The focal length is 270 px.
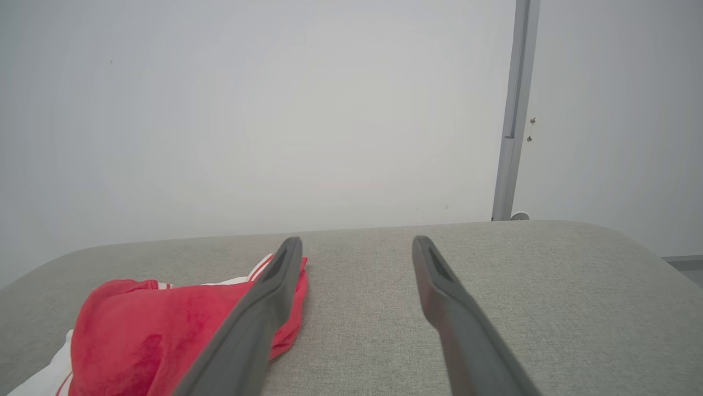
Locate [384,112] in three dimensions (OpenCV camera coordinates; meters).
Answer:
(0.066, -0.167, 0.531)

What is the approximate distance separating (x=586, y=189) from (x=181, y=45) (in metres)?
0.947

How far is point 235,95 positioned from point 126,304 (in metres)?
0.434

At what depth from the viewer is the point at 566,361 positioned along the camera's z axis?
21.6 cm

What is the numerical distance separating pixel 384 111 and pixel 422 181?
16.8cm

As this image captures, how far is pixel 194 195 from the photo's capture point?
0.632m

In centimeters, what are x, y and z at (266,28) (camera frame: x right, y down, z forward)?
(-15.4, -30.5, 48.2)

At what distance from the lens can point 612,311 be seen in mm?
255

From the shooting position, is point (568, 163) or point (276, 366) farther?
point (568, 163)

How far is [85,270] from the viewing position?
1.451ft

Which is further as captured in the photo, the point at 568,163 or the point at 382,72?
the point at 568,163

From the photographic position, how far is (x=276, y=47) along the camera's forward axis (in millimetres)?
493

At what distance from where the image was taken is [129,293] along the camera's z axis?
22.5cm

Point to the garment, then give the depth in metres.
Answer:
(160, 330), 0.196 metres

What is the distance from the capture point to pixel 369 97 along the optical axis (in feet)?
1.710

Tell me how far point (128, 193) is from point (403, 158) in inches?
26.06

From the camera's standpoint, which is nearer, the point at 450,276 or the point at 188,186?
the point at 450,276

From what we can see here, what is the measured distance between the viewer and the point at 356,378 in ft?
0.741
